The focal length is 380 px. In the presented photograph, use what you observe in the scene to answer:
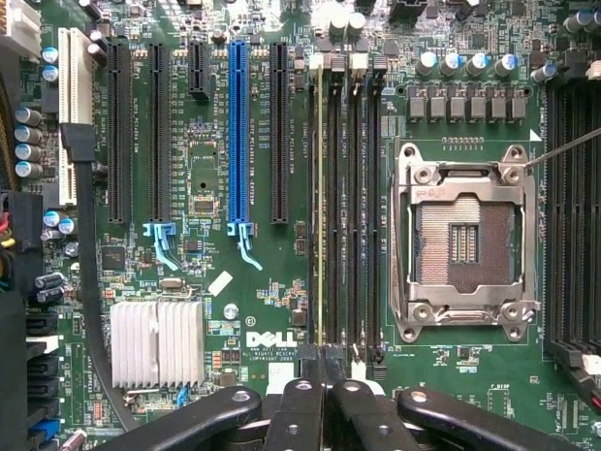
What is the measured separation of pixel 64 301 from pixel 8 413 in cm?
5.5

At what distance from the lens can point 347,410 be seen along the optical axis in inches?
3.64

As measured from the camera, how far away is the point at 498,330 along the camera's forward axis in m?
0.20

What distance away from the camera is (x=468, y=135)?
199mm

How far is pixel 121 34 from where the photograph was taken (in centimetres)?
19.7

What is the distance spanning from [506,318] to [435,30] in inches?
6.02

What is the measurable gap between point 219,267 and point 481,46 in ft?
0.58

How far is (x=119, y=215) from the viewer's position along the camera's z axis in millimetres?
188

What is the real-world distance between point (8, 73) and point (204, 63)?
99 mm

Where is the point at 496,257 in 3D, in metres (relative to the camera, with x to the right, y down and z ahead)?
(0.101, 0.017, 0.197)

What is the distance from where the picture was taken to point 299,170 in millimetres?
198

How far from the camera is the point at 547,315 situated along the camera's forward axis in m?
0.20

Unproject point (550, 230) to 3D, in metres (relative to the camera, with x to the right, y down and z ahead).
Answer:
(0.130, 0.003, 0.198)

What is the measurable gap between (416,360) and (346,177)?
0.10m

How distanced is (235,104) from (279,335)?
119mm

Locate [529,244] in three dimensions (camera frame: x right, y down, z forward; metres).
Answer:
(0.119, 0.010, 0.198)

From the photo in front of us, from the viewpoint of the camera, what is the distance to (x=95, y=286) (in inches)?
7.49

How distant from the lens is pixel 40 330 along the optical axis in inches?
7.49
